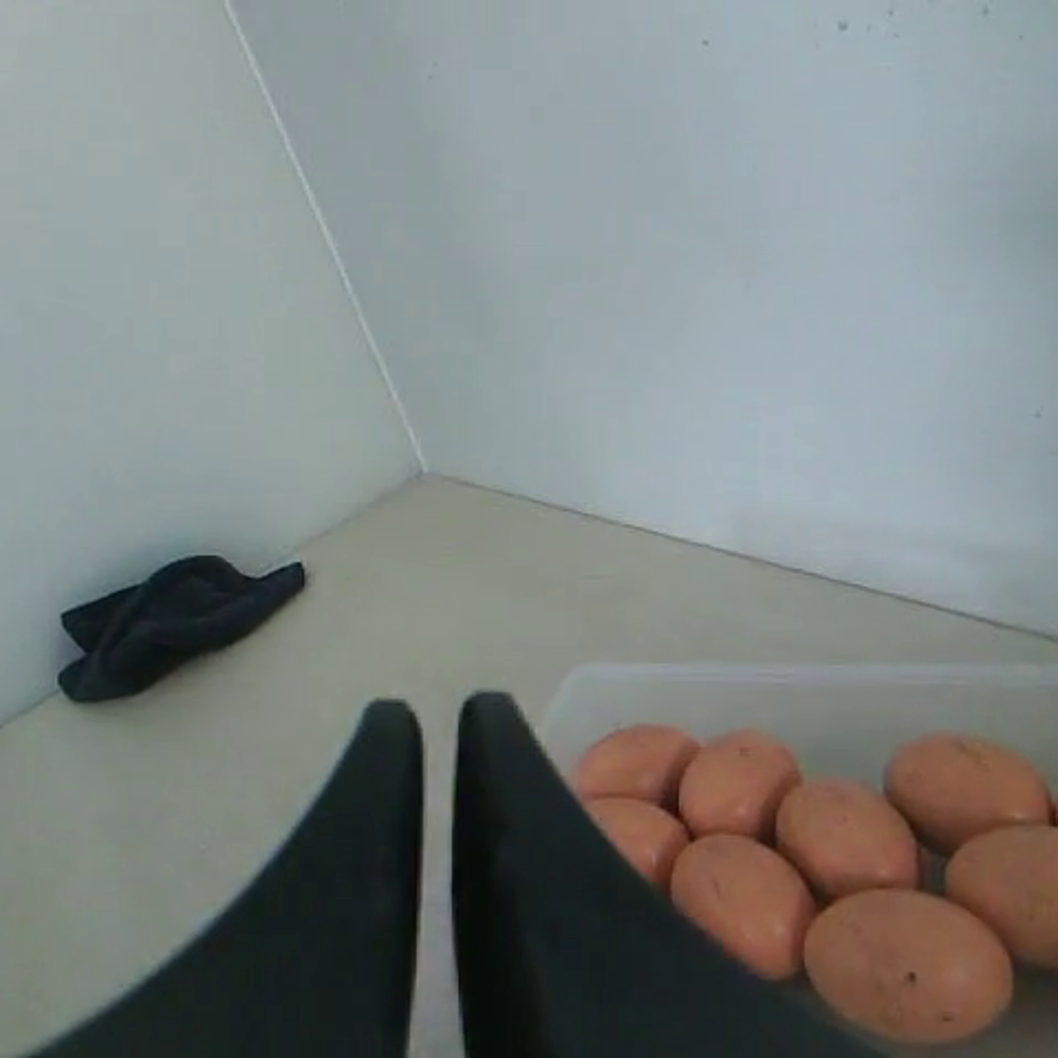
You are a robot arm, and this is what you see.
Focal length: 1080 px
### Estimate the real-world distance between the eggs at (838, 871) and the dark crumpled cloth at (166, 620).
It's about 605 mm.

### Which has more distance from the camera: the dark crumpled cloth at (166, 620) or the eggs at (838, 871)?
It would be the dark crumpled cloth.

